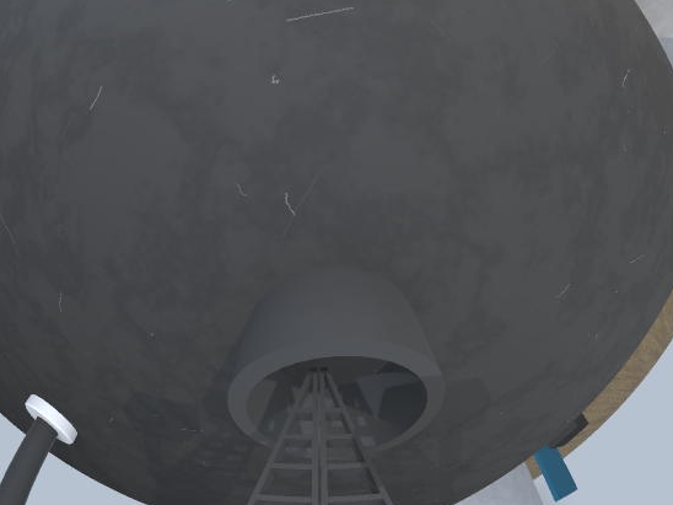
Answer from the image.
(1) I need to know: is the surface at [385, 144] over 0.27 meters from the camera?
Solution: No
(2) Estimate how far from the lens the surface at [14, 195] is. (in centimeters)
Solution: Roughly 9.4 centimeters
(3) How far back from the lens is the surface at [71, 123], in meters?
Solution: Roughly 0.086 meters
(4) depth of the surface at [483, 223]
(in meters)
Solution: Roughly 0.124 meters
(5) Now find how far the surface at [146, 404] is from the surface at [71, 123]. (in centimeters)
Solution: Roughly 21.1 centimeters
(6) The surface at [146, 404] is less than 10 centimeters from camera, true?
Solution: No
